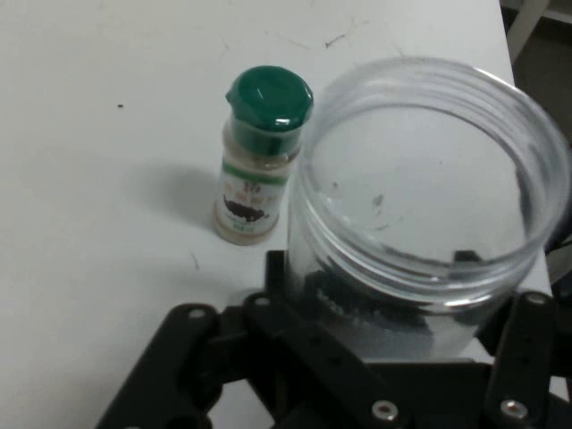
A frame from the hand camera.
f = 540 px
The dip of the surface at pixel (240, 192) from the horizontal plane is 89°.
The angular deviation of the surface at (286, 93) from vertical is 86°.
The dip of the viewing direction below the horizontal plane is 57°.
